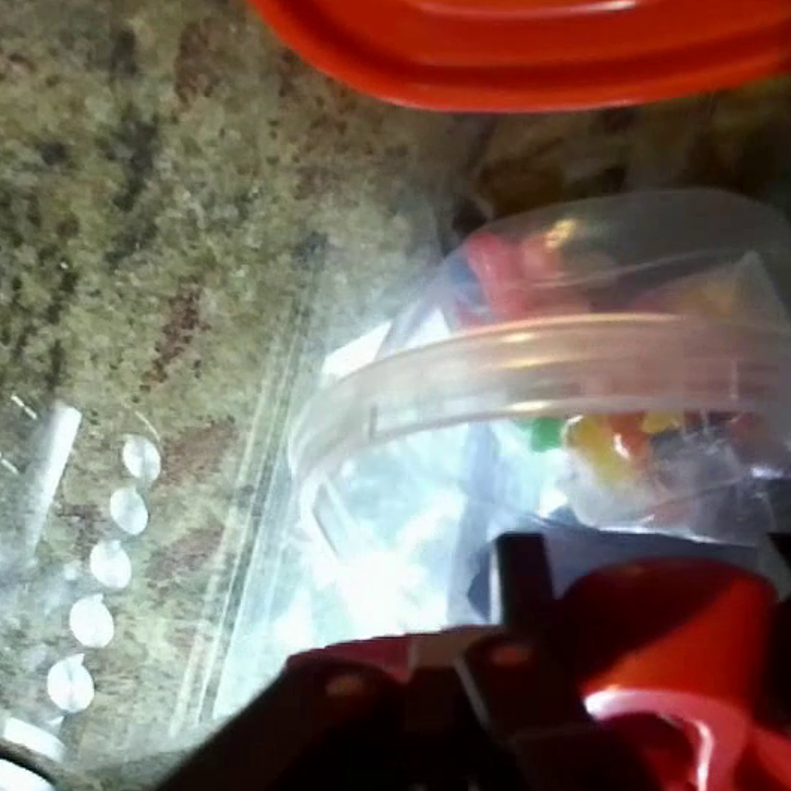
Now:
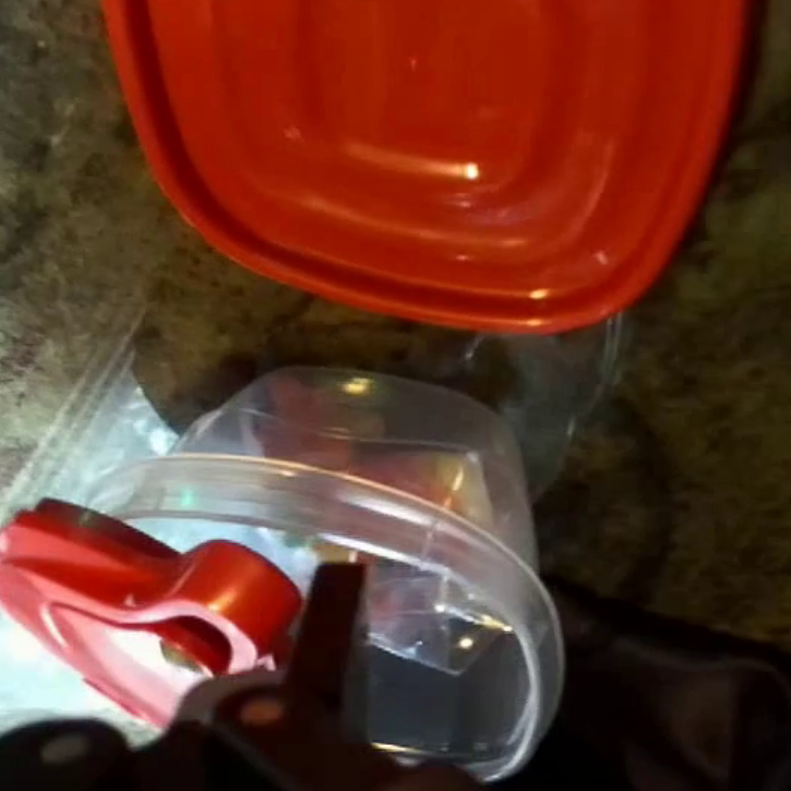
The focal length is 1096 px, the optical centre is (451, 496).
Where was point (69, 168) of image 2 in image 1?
[164, 57]
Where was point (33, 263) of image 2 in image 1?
[161, 198]
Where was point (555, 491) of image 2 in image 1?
out of view
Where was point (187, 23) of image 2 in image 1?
out of view
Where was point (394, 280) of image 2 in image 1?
[592, 57]
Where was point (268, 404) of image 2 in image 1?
[468, 275]
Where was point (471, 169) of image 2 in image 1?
out of view
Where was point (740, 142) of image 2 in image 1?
out of view
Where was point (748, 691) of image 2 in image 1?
out of view
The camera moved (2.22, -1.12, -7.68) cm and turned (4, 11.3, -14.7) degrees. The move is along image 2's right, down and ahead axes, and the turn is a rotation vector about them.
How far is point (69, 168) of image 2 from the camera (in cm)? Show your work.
Same point in image 1: (164, 57)
Lens distortion: small
Corrected for the turn = (164, 57) rotated by (-4, -11.3, 14.7) degrees = (52, 31)
Disparity in y = 31 - 168 = -137 px
Pixels from centre = 31 - 496 = -465 px
Depth = (focal length × move down - pixels from centre × move ahead) / disparity = (1096 × (-1.12) - (-465) × (-7.68)) / (-137) = (-1227.52 - 3571.2) / (-137) = -4798.72 / (-137) = 35.0 cm
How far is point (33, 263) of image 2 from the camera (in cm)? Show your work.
Same point in image 1: (161, 198)
Lens distortion: small
Corrected for the turn = (161, 198) rotated by (-4, -11.3, 14.7) degrees = (7, 166)
Disparity in y = 166 - 263 = -97 px
Pixels from centre = 166 - 496 = -330 px
Depth = (focal length × move down - pixels from centre × move ahead) / disparity = (1096 × (-1.12) - (-330) × (-7.68)) / (-97) = (-1227.52 - 2534.4) / (-97) = -3761.92 / (-97) = 38.8 cm
